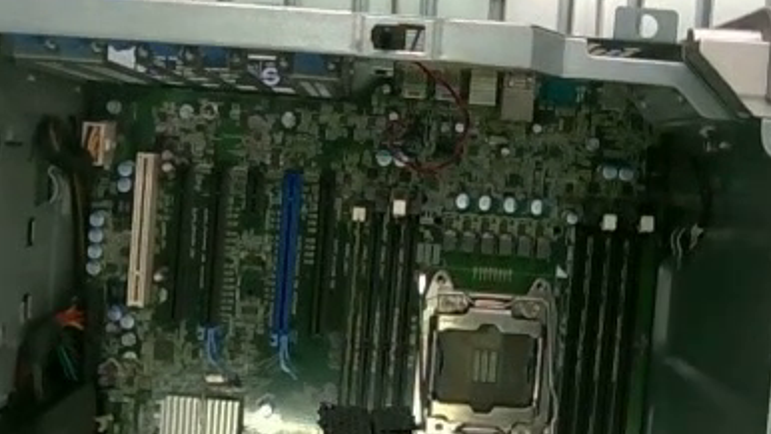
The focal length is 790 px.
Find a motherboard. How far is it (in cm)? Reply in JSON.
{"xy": [426, 243], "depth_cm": 44.6}
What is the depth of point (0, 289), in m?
0.367
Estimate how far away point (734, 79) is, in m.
0.294
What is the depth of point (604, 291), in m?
0.442
